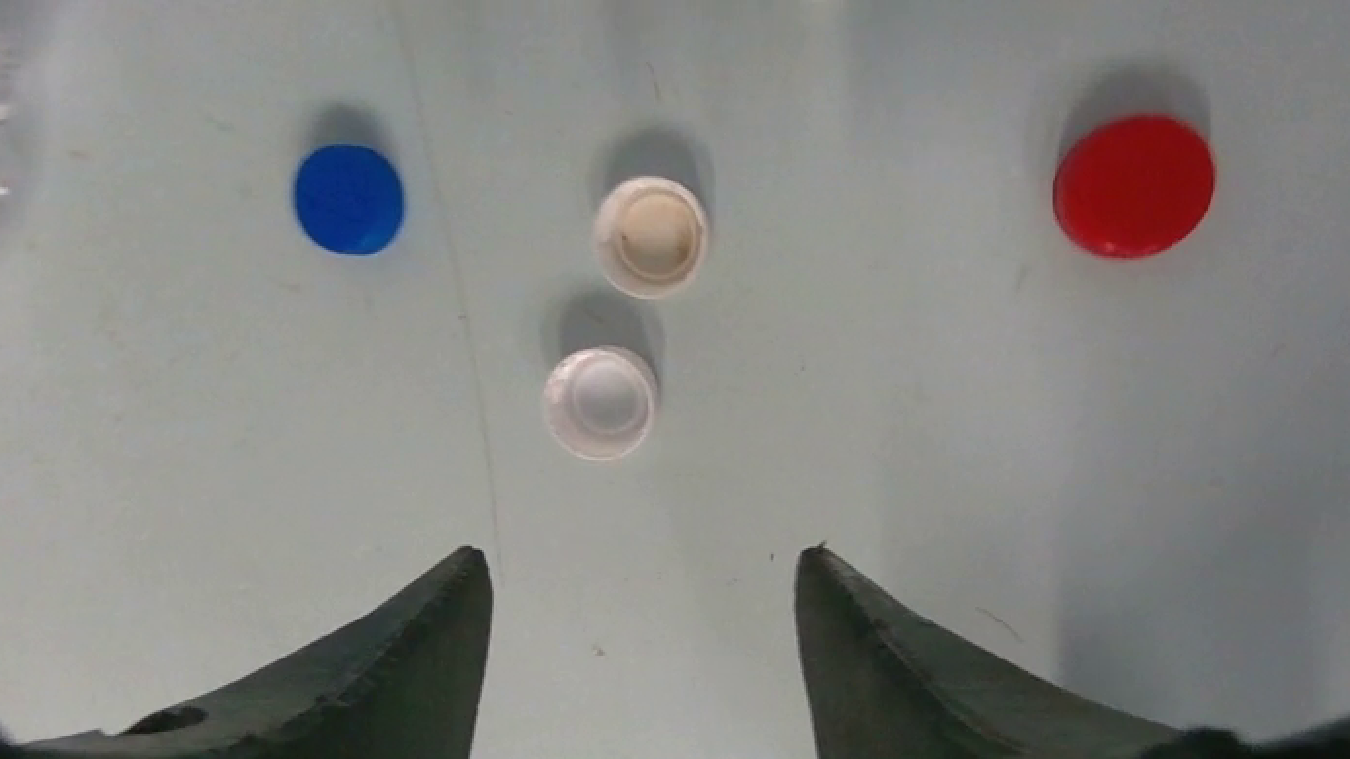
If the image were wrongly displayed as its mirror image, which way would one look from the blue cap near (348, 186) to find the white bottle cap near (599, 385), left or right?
left
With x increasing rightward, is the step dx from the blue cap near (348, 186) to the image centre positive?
yes
